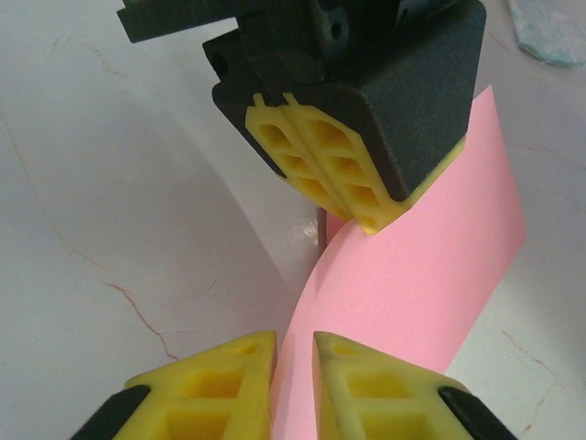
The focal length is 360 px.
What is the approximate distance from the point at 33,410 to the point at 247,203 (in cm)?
11.0

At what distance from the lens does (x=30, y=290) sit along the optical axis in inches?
5.16

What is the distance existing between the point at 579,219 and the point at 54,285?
316 mm

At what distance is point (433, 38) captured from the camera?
78mm

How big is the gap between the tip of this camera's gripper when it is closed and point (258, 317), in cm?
6.1

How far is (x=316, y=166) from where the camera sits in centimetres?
9.8

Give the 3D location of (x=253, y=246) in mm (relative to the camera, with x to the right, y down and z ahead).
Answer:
(-17, 12, 165)

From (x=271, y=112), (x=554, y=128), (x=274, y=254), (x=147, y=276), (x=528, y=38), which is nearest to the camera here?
(x=271, y=112)

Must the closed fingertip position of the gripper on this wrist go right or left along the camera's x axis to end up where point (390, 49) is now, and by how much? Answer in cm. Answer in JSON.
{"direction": "right", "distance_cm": 1.9}

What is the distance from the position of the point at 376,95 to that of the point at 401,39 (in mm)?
19

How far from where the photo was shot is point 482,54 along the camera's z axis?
298mm

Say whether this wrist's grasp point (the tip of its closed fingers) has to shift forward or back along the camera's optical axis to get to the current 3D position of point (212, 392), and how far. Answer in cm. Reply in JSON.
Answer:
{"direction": "back", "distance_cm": 2.0}

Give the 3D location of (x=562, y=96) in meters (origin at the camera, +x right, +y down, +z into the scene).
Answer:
(0.239, -0.109, 0.314)

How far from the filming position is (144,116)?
0.573 feet

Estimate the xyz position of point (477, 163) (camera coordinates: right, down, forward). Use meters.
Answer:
(0.112, -0.034, 0.215)

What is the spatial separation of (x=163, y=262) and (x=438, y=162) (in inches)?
4.42

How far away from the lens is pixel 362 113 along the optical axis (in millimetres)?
69

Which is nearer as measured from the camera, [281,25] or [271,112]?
[281,25]

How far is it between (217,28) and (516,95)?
0.240m

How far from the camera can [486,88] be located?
27.5 cm

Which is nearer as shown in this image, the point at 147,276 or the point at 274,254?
the point at 147,276

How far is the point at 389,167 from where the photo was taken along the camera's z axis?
0.080 meters

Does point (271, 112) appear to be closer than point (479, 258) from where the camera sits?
Yes

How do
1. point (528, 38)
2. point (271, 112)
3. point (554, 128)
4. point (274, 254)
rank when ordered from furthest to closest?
point (528, 38), point (554, 128), point (274, 254), point (271, 112)

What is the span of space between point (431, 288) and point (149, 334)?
12.3 cm

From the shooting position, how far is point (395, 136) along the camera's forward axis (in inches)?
2.98

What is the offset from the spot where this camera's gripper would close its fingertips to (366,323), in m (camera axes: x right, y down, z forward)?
(0.028, 0.007, 0.047)
